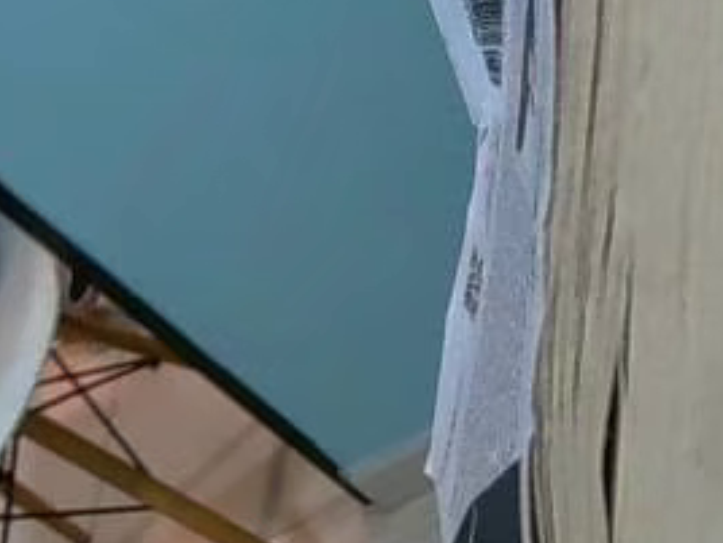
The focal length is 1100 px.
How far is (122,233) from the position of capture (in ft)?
3.230

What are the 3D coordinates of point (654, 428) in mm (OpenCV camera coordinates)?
(16, 9, 59)

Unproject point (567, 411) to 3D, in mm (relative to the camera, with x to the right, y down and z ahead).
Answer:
(11, 8, 60)

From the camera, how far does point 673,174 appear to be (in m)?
0.056

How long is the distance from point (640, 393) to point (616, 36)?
19 mm

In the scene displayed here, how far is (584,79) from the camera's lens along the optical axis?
0.057m

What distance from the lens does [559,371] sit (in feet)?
0.198

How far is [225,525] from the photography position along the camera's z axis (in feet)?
3.733

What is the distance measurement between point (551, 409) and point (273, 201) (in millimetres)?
911

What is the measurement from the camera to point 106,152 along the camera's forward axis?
93.3 cm

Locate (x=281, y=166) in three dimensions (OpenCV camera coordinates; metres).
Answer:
(-0.063, -0.086, 0.941)

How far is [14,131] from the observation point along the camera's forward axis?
920 mm

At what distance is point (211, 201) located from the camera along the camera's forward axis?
965 millimetres

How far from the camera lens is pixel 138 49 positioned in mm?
878
